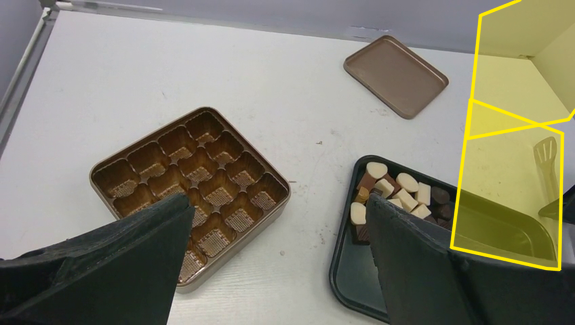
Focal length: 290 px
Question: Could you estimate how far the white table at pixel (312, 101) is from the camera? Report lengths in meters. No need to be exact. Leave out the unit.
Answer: 0.54

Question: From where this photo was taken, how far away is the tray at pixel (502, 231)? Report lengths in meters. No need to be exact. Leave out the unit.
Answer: 0.48

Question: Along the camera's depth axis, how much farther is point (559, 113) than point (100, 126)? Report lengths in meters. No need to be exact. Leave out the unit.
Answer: 0.25

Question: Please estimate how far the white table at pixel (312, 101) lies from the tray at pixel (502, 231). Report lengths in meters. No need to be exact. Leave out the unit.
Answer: 0.39

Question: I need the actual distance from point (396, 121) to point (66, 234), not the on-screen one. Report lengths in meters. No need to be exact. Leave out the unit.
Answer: 0.55

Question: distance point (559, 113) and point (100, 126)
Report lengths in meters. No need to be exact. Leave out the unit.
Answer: 0.96

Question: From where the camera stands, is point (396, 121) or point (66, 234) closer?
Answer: point (66, 234)

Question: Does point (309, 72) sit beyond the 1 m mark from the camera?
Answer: no

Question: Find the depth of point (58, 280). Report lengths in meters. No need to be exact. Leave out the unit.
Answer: 0.06

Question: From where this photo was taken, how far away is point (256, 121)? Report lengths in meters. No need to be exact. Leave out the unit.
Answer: 0.49

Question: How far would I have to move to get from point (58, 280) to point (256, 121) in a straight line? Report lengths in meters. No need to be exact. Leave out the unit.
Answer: 0.44

